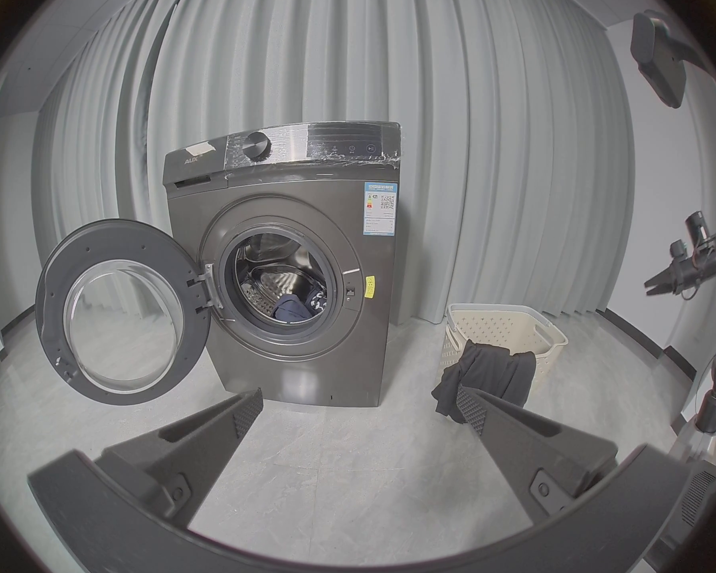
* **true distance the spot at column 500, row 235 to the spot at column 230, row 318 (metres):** 1.319
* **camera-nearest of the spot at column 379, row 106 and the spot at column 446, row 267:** spot at column 379, row 106
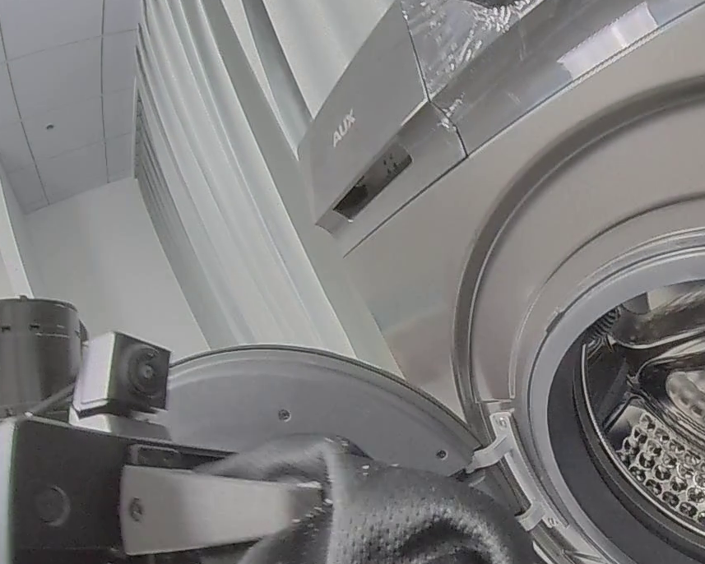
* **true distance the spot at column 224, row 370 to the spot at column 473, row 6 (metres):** 0.305
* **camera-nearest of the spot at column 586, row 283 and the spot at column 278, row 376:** spot at column 586, row 283
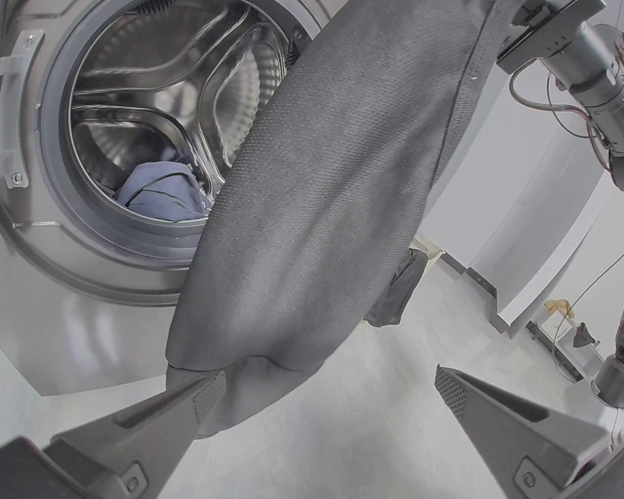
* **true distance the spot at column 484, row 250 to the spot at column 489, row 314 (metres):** 0.808
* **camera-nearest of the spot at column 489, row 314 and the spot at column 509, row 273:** spot at column 489, row 314
